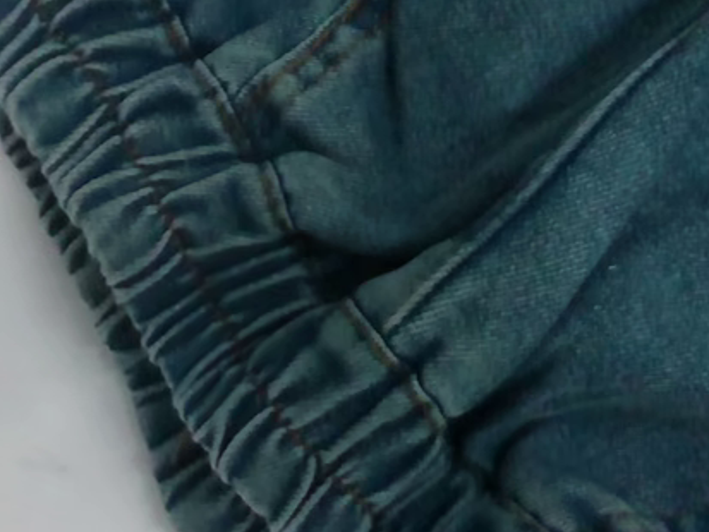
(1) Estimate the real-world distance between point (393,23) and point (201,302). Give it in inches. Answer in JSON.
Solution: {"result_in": 3.1}
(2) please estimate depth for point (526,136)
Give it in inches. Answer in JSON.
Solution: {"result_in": 9.5}
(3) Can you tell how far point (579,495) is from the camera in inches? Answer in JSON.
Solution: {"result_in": 8.8}
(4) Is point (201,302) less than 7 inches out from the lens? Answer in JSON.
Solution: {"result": false}
